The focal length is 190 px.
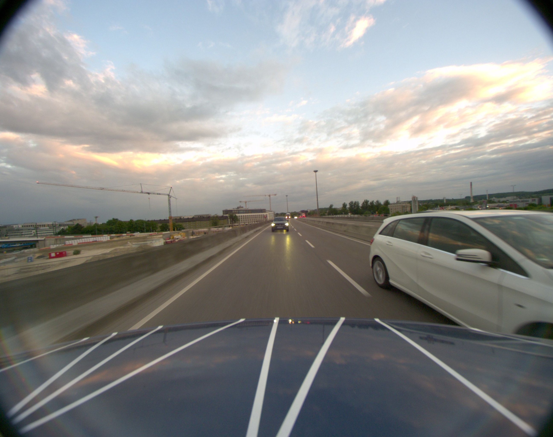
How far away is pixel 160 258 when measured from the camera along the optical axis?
5448 millimetres

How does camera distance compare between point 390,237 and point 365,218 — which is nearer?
point 390,237

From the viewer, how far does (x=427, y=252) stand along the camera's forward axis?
3972mm

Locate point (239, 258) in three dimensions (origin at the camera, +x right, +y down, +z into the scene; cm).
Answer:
(-164, 160, 832)

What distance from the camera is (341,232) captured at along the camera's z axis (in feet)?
56.1

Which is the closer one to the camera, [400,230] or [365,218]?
[400,230]

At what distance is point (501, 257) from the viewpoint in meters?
2.81

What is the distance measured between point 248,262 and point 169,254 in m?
2.71

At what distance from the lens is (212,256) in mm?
7840

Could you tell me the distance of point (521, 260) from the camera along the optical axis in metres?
2.67

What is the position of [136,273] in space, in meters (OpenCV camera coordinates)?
(-3.27, 1.22, 4.50)

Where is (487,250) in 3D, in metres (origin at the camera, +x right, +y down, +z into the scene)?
(3.40, 0.49, 3.15)

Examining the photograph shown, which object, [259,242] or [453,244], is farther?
[259,242]

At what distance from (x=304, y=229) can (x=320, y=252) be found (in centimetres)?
1562

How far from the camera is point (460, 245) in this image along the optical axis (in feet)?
10.5

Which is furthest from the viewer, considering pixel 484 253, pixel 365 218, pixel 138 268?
pixel 365 218

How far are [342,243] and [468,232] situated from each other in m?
8.06

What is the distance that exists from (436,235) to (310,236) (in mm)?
12214

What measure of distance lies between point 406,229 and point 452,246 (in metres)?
0.91

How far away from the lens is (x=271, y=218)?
54.0 m

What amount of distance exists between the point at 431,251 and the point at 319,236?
11725 millimetres

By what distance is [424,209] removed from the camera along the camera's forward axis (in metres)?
62.6

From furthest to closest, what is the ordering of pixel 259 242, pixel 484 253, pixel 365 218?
1. pixel 365 218
2. pixel 259 242
3. pixel 484 253
